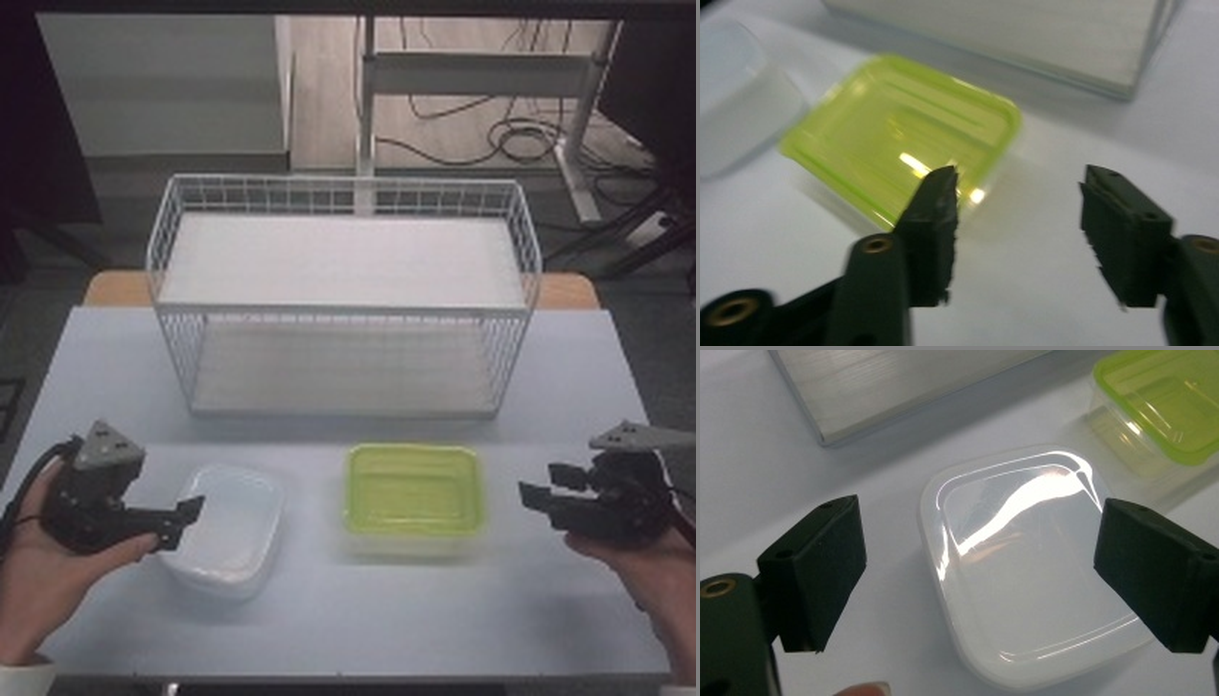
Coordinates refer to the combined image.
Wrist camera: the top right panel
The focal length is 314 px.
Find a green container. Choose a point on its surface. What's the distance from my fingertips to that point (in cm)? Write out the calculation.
Where the fingertips would meet: pixel (1017, 197), depth ≈ 11.2 cm
Green container: pixel (897, 136), depth ≈ 26.0 cm
Ahead = object depth - fingertip depth = 26.0 - 11.2 = 14.8 cm
Right of the fingertips ≈ -8.8 cm
Down from the fingertips ≈ -4.0 cm
Straight-line distance = √(ahead² + right² + down²) = √(14.8² + (-8.8)² + (-4.0)²) = 17.7 cm
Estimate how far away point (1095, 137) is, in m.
0.236
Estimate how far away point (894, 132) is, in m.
0.262
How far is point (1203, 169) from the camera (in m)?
0.208
